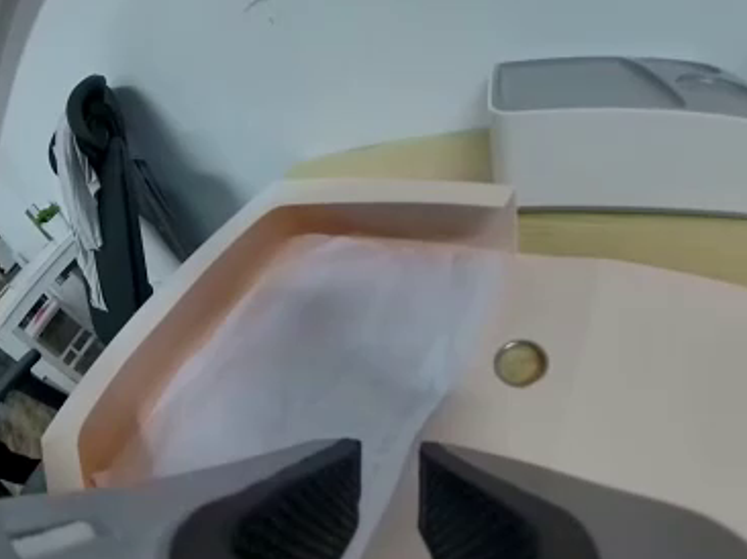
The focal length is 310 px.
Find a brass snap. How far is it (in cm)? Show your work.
Pixel: (519, 362)
Endpoints: (494, 363), (548, 363)
Size in the image = 548 − 494 = 54 px
Actual size ≈ 3.0 cm
Depth = focal length × actual size / size in the image = 310 × 3.0 / 54 = 17.2 cm
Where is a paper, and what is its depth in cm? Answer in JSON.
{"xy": [309, 362], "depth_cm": 20.6}
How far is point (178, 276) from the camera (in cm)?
22.9
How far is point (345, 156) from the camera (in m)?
0.47
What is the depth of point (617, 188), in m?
0.20
